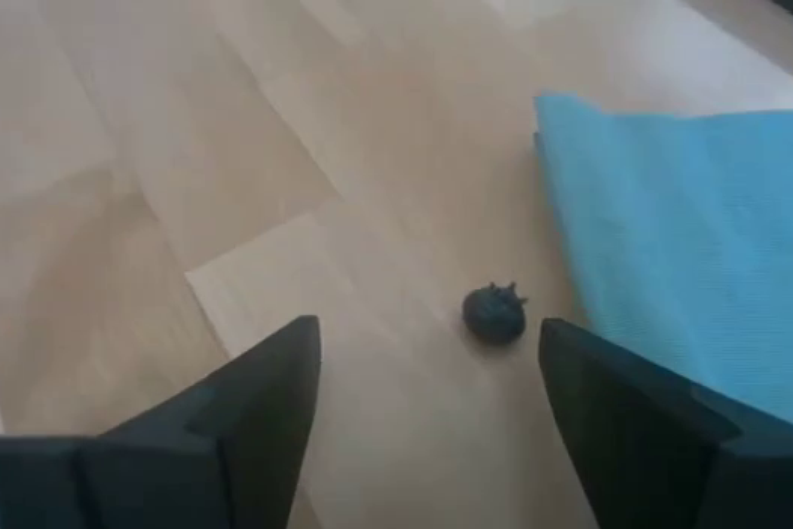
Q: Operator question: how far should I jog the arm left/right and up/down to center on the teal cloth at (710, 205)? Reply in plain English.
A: The horizontal and vertical correction to target the teal cloth is 76 millimetres to the right and 26 millimetres up.
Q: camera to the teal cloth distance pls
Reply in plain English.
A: From where the picture was taken, the teal cloth is about 128 millimetres away.
